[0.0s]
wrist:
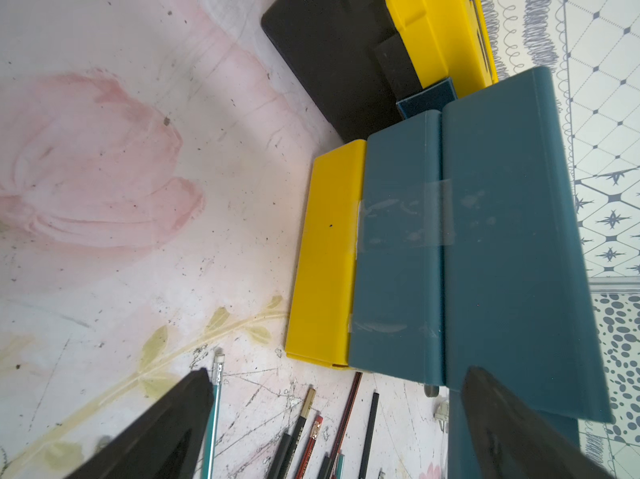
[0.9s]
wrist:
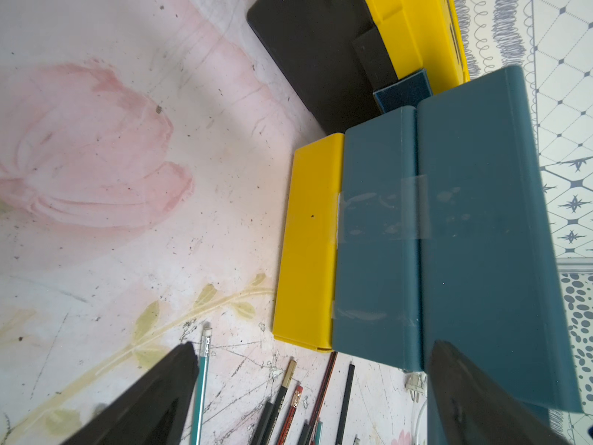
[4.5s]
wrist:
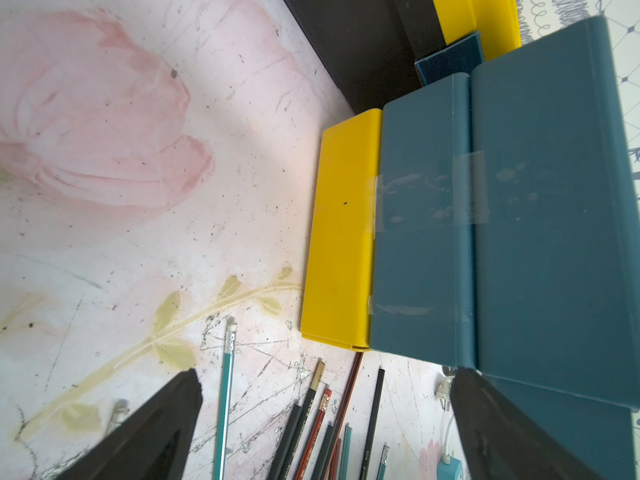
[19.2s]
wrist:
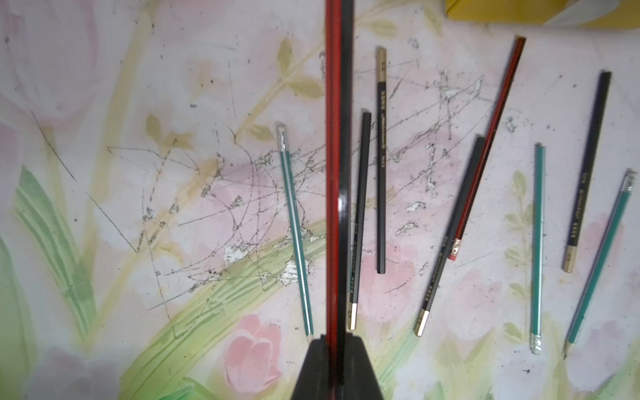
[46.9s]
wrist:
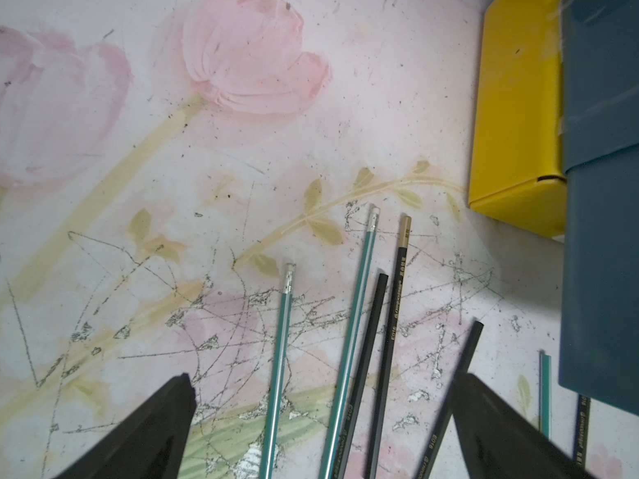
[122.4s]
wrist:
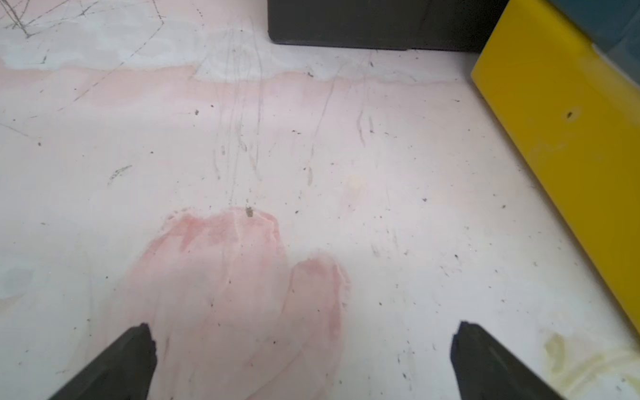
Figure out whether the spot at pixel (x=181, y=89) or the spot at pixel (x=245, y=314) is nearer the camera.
The spot at pixel (x=245, y=314).
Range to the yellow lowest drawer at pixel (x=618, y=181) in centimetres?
17.4cm.
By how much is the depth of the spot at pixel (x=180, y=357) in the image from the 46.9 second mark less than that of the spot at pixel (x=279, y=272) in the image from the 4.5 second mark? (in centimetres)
7.9cm.
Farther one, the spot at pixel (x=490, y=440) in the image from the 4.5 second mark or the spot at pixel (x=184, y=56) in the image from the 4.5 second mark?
The spot at pixel (x=184, y=56) in the image from the 4.5 second mark.
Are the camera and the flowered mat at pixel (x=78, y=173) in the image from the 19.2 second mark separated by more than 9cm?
Yes.
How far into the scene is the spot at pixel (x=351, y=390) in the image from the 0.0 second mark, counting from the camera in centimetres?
33.7cm.
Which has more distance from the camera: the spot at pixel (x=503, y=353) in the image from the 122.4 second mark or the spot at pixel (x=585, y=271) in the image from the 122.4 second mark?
The spot at pixel (x=585, y=271) in the image from the 122.4 second mark.
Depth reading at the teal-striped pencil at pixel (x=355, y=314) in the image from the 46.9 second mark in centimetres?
20.1cm.
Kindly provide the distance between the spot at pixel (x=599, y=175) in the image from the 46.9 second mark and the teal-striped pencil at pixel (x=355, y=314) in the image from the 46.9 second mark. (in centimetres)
16.2cm.
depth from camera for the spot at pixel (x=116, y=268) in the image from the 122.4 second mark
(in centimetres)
16.1cm.
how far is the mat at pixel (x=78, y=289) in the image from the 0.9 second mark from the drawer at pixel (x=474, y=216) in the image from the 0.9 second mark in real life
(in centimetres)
25.7cm.
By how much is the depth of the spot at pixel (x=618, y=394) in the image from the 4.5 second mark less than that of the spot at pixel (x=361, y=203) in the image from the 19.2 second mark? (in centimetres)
11.3cm.
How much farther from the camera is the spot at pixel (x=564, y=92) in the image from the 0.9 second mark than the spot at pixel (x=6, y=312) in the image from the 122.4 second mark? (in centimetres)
21.6cm.
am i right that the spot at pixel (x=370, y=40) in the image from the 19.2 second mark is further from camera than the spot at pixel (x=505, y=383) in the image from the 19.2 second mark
No.
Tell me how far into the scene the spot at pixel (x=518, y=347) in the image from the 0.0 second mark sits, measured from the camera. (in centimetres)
14.4cm.
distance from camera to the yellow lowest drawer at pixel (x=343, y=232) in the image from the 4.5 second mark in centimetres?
24.1cm.
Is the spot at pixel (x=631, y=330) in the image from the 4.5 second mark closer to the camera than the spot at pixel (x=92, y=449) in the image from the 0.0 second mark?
Yes.
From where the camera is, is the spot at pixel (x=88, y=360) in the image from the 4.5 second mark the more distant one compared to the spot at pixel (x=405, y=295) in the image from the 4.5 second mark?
No.
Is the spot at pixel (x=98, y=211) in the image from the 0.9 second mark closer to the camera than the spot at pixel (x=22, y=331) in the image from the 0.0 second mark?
No.
